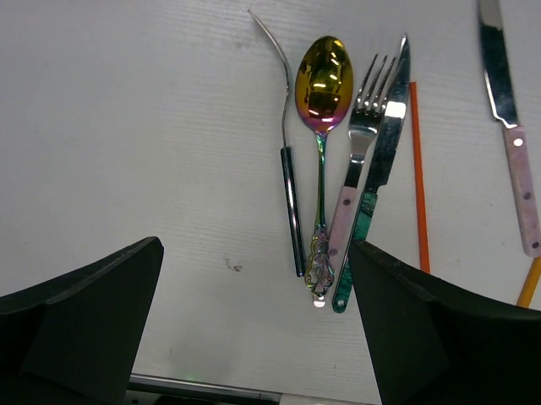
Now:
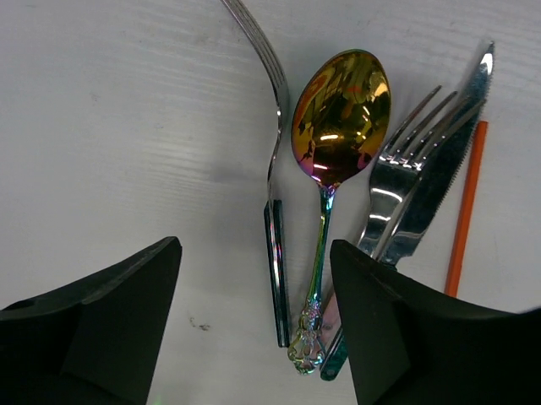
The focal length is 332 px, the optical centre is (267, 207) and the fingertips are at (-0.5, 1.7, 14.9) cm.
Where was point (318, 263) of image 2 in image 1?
[320, 191]
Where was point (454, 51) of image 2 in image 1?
[386, 41]
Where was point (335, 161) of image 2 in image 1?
[323, 109]
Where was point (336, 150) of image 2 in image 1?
[322, 100]
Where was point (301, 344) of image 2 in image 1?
[314, 269]
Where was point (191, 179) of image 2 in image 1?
[230, 134]
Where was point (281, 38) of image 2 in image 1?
[283, 38]
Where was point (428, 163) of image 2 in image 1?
[384, 110]
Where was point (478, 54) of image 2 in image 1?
[400, 41]
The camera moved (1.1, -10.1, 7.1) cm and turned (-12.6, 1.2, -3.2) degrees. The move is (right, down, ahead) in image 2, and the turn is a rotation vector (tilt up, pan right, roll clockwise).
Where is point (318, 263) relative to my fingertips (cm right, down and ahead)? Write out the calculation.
In image 1: (320, 191)
Lens distortion: small
Corrected for the turn = (320, 191) rotated by (12.6, -1.2, 3.2) degrees = (318, 119)
Parallax in y = 119 − 263 = -144 px
Pixels from centre = 119 − 207 = -88 px
Depth = (focal length × move down − pixels from centre × move ahead) ÷ parallax = (332 × (-10.1) − (-88) × 7.1) ÷ (-144) = (-3353.2 − (-624.8)) ÷ (-144) = -2728.4 ÷ (-144) = 18.9 cm
Right of the camera = (x − centre x) × depth ÷ focal length = (318 − 267) × 18.9 ÷ 332 = 2.9 cm
Down from the camera = (y − centre y) × depth ÷ focal length = (263 − 207) × 18.9 ÷ 332 = 3.2 cm
From the fingertips = (right, down, depth) − fingertips = (2.9, 3.2, 18.9) − (-0.5, 1.7, 14.9) = (3.4, 1.5, 4.0) cm
If I closed now, would that point be between the fingertips? no
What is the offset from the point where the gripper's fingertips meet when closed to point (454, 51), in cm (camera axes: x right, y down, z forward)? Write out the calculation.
In image 1: (386, 41)
Lens distortion: small
Corrected for the turn = (386, 41) rotated by (12.6, -1.2, 3.2) degrees = (408, -53)
Parallax in y = -53 − 51 = -104 px
Pixels from centre = -53 − 207 = -260 px
Depth = (focal length × move down − pixels from centre × move ahead) ÷ parallax = (332 × (-10.1) − (-260) × 7.1) ÷ (-104) = (-3353.2 − (-1846)) ÷ (-104) = -1507.2 ÷ (-104) = 14.5 cm
Right of the camera ≈ 8.4 cm
Down from the camera ≈ -6.9 cm
From the fingertips = (right, down, depth) − fingertips = (8.4, -6.9, 14.5) − (-0.5, 1.7, 14.9) = (8.9, -8.6, -0.4) cm
If I closed now, would that point be between the fingertips? no
